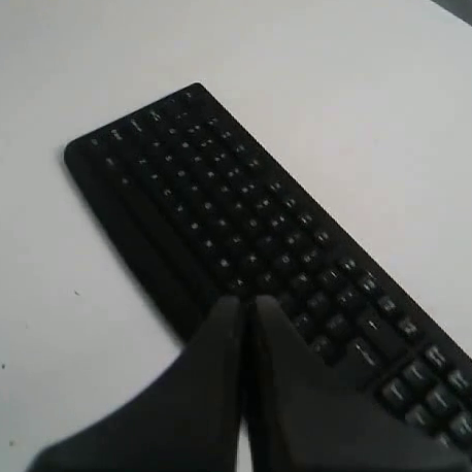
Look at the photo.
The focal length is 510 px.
left or right from the fingertips to the keyboard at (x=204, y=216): left
approach-axis distance from the jaw tips to the keyboard: 10.3 inches
